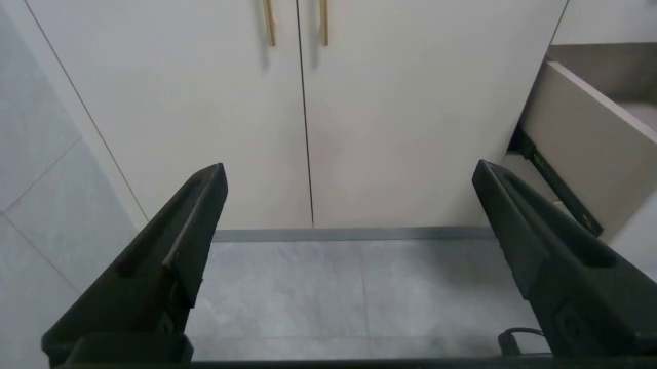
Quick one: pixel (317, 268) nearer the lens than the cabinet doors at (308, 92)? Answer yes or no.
No.

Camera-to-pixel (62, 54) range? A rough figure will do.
The depth of pixel (62, 54) is 54 centimetres.

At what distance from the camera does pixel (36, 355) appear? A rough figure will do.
The distance between the lens and pixel (36, 355) is 53 centimetres.

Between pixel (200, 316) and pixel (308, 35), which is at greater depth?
In this photo, of pixel (200, 316) and pixel (308, 35), the more distant one is pixel (200, 316).

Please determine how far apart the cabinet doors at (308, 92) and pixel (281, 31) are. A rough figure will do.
The distance of the cabinet doors at (308, 92) from pixel (281, 31) is about 12 centimetres.

